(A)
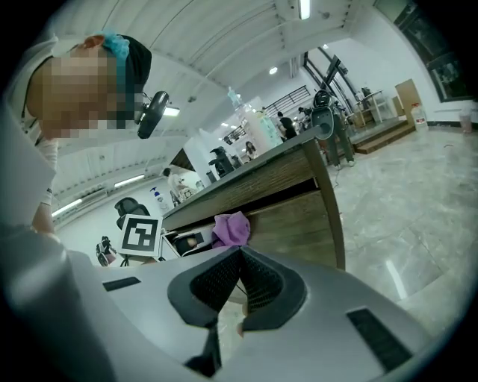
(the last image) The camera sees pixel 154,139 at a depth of 2.72 metres.
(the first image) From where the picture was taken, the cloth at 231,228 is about 0.21 metres away.
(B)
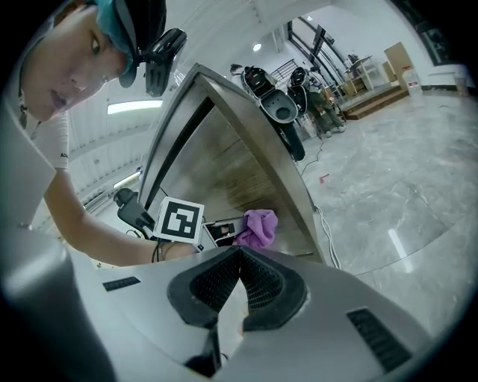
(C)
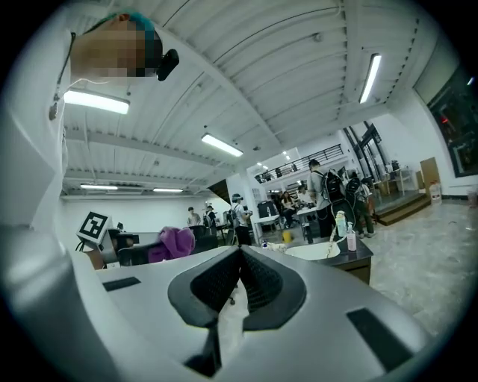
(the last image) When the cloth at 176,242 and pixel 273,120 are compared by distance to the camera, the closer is the cloth at 176,242.
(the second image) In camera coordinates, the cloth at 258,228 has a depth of 0.23 metres.
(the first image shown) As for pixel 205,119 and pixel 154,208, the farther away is pixel 154,208.
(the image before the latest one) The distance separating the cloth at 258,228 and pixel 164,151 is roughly 0.32 metres.
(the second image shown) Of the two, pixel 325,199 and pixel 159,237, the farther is pixel 325,199.
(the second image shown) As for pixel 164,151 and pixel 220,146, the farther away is pixel 164,151.
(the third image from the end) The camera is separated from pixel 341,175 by 1.36 metres.
